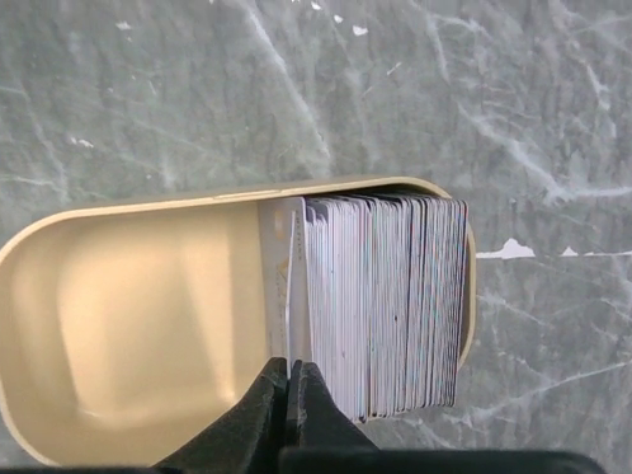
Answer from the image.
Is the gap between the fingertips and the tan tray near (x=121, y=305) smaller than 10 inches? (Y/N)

Y

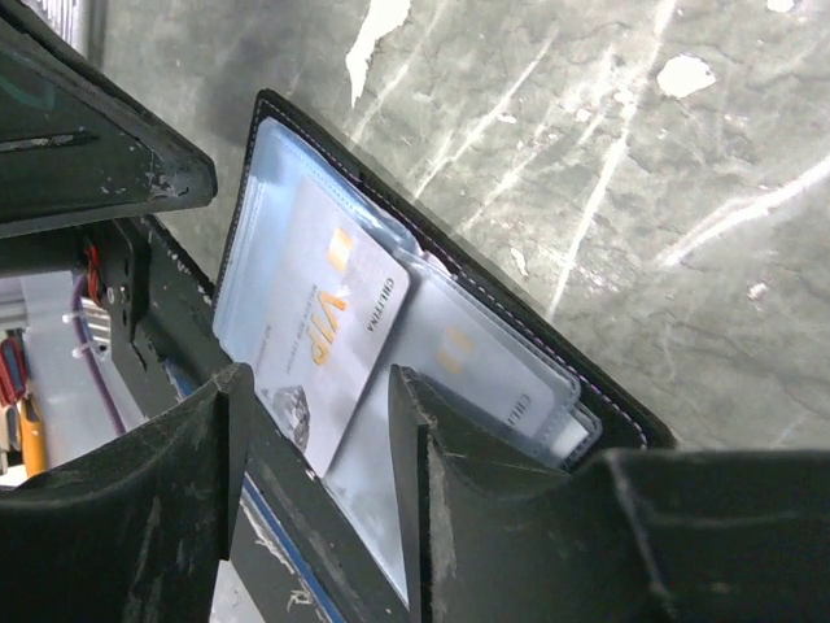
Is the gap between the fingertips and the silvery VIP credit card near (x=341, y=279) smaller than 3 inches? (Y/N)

Y

